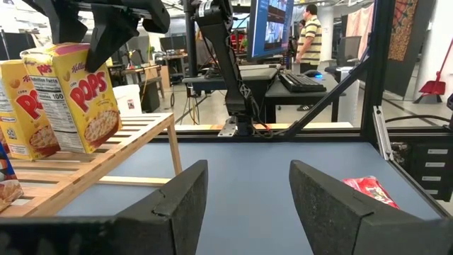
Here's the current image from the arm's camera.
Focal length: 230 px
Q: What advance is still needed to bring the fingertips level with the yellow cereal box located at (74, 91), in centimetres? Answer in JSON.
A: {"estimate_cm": 16.4}
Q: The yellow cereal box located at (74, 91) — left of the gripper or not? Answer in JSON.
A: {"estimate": true}
